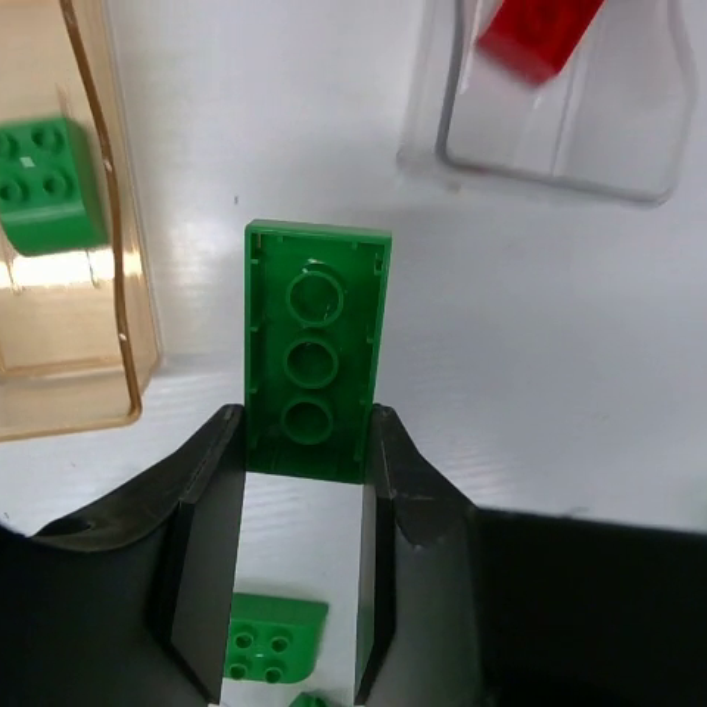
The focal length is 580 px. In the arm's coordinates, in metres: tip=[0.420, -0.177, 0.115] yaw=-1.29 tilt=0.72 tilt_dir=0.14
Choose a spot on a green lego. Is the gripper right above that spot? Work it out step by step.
Green lego: pixel (315, 279)
Going straight down, the gripper lands at: (290, 423)
Error right in the image ≈ 0.006 m
Error up in the image ≈ 0.037 m
Image right, in the arm's axes = (cos(yaw), sin(yaw)) = (cos(-1.29), sin(-1.29)) = (0.277, -0.961)
Image up, in the arm's axes = (-sin(yaw), cos(yaw)) = (0.961, 0.277)
Move = error right * image right + error up * image up = 0.006 * (0.277, -0.961) + 0.037 * (0.961, 0.277) = (0.037, 0.004) m
New position = tip + move = (0.420, -0.177) + (0.037, 0.004) = (0.457, -0.173) m
Distance to move = sqrt(0.037^2 + 0.004^2) = 0.037 m
Lined up (within 0.02 m)? 0.037 >= 0.02, so no
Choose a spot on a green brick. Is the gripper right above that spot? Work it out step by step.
Green brick: pixel (40, 168)
Going straight down, the gripper lands at: (290, 423)
Error right in the image ≈ -0.083 m
Error up in the image ≈ 0.073 m
Image right, in the arm's axes = (cos(yaw), sin(yaw)) = (cos(-1.29), sin(-1.29)) = (0.277, -0.961)
Image up, in the arm's axes = (-sin(yaw), cos(yaw)) = (0.961, 0.277)
Move = error right * image right + error up * image up = -0.083 * (0.277, -0.961) + 0.073 * (0.961, 0.277) = (0.047, 0.100) m
New position = tip + move = (0.420, -0.177) + (0.047, 0.100) = (0.467, -0.077) m
Distance to move = sqrt(0.047^2 + 0.100^2) = 0.110 m
Lined up (within 0.02 m)? 0.110 >= 0.02, so no
